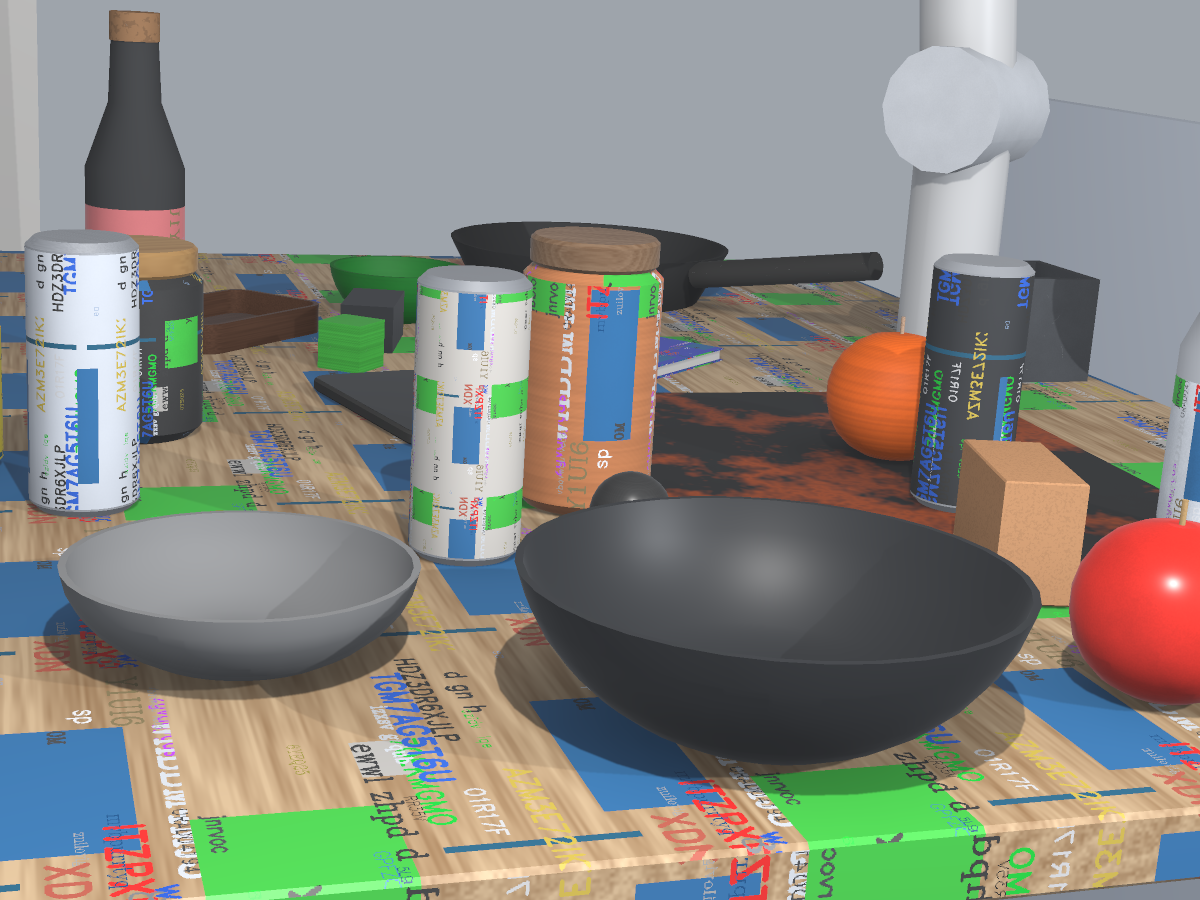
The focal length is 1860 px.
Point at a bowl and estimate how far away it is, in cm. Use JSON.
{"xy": [774, 609], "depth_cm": 77.1}
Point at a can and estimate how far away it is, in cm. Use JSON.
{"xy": [82, 371], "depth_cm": 88.1}
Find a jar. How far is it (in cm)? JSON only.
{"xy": [590, 361], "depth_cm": 92.4}
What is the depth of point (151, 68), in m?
1.12
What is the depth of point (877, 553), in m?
0.77
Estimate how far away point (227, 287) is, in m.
1.54
